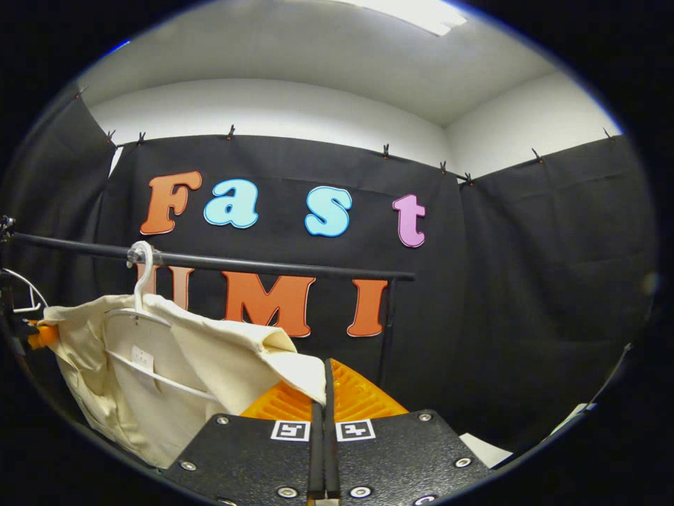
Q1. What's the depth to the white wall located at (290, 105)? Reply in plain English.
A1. The depth at the white wall located at (290, 105) is 1283mm.

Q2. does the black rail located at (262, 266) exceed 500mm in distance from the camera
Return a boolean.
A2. false

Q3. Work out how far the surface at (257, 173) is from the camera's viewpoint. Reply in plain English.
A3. The surface at (257, 173) is at a depth of 921mm.

